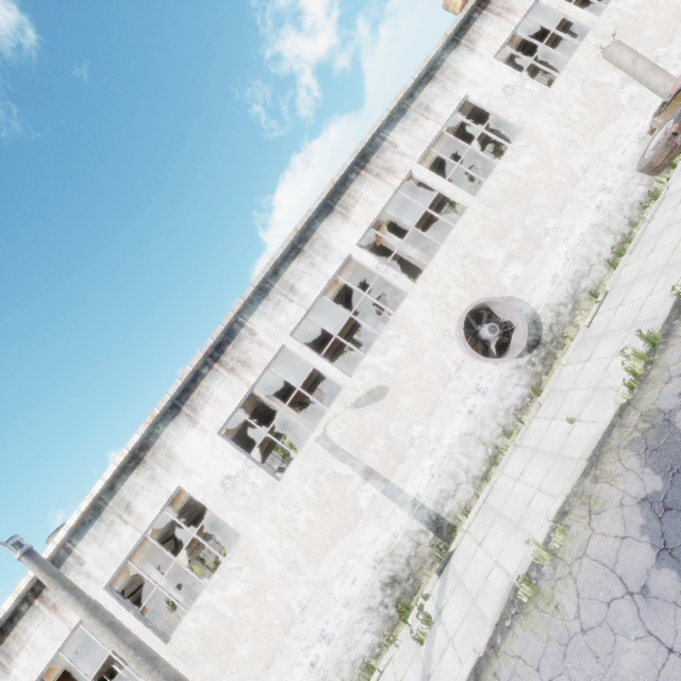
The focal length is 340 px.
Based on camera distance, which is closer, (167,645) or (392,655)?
(392,655)

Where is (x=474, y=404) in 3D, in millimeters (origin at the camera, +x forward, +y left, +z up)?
(11383, -4464, -2152)

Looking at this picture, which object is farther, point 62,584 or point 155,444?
point 155,444

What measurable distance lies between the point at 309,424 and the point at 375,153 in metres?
11.1

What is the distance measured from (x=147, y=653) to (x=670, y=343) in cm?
1227

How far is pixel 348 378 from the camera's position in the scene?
1163 centimetres

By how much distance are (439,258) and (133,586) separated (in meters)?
29.1

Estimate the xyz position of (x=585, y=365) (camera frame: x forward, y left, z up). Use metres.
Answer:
(9.80, -7.06, -0.72)

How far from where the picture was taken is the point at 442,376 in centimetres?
1157

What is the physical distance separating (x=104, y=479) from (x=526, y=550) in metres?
12.0

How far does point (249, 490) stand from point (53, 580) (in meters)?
5.18

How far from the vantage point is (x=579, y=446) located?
797cm

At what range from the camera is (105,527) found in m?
11.0

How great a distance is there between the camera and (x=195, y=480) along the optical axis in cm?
1115

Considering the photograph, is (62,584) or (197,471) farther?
(197,471)

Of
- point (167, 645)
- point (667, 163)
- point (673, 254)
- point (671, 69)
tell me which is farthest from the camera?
point (671, 69)

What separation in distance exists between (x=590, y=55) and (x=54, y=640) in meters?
28.1

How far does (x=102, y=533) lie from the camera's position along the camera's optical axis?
430 inches

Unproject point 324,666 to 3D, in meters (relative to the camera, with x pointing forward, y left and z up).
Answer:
(10.13, 0.49, -9.71)

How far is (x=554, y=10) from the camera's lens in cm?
1433

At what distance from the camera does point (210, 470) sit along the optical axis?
1120 cm

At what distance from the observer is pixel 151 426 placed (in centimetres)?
1127

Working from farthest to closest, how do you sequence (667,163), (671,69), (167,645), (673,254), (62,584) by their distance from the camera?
(671,69) > (167,645) > (673,254) > (667,163) > (62,584)
